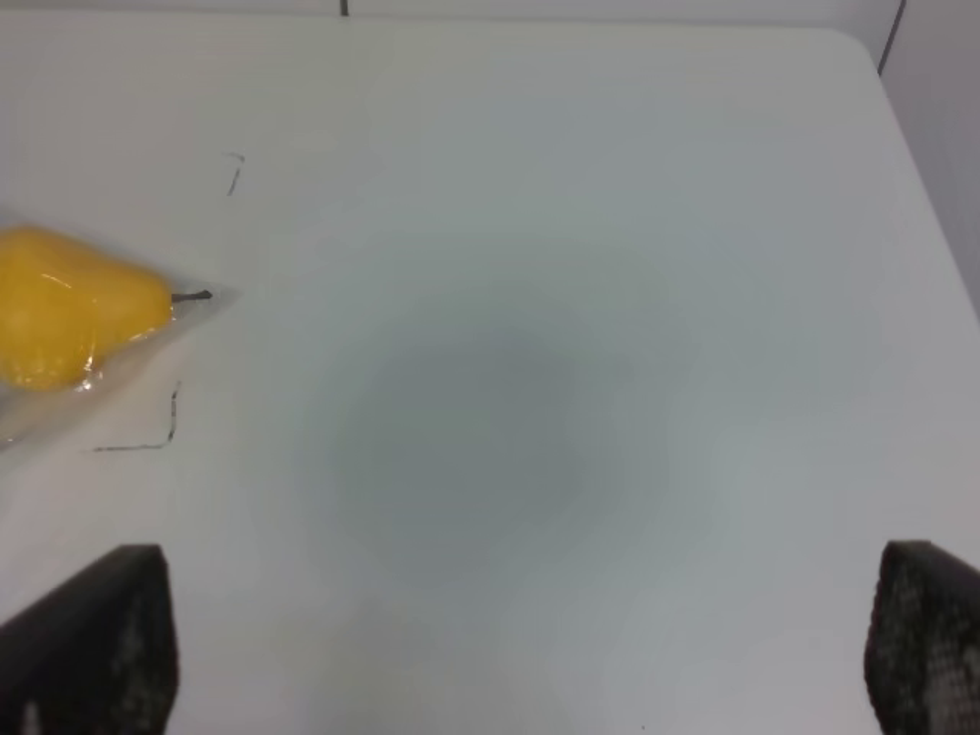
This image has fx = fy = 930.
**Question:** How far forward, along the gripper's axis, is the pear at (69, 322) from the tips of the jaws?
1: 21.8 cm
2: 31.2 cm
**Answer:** 2

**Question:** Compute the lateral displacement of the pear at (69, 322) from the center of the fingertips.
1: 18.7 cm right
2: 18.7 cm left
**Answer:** 2

